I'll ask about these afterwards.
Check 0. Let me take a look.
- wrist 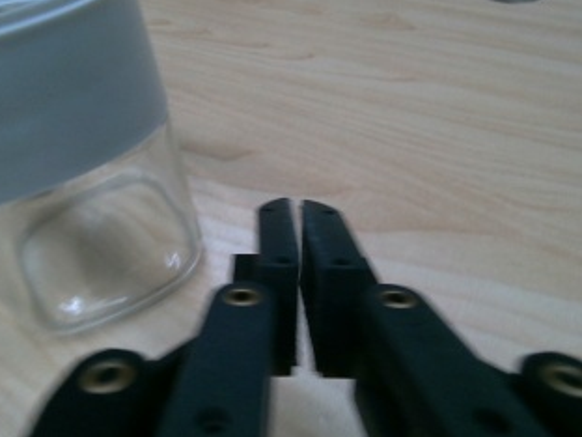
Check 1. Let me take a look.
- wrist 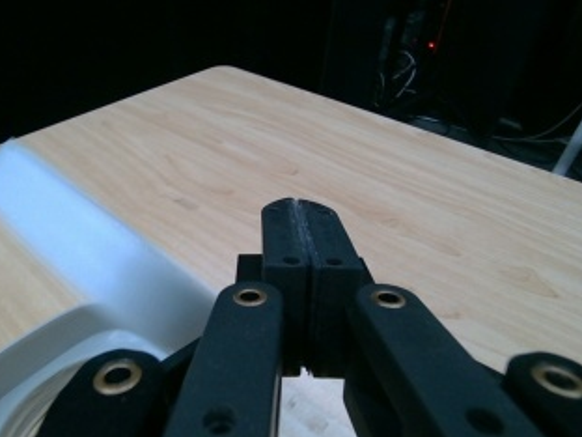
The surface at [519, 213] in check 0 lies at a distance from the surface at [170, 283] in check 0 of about 151 millimeters.
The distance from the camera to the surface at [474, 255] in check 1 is 327 millimeters.
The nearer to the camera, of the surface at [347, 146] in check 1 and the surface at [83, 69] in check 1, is the surface at [347, 146] in check 1.
